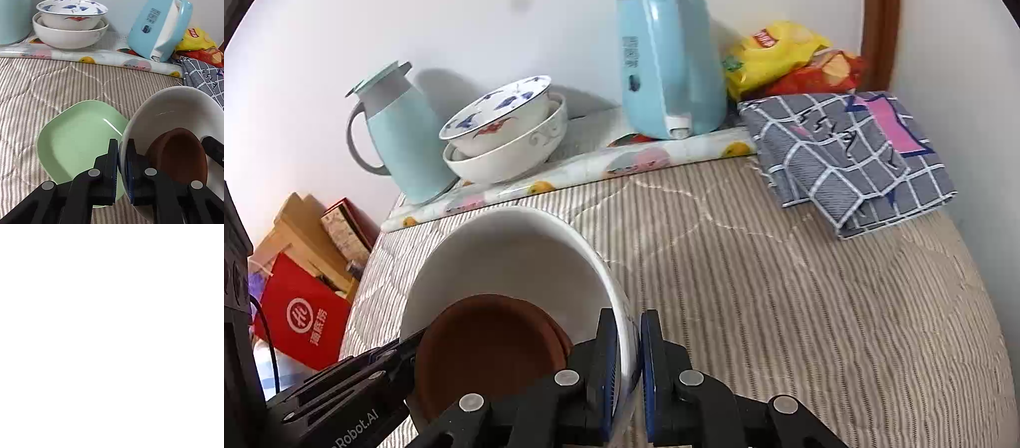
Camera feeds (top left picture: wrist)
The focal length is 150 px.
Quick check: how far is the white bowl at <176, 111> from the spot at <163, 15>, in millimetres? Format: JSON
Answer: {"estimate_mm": 290}
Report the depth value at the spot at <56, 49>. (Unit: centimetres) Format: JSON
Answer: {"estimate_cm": 30.6}
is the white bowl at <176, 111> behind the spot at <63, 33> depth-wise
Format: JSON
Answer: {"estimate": false}
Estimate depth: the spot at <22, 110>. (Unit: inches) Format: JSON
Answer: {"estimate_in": 9.3}
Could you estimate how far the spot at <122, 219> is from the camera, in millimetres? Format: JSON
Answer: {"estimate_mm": 186}
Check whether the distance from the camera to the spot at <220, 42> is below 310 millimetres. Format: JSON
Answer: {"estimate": false}
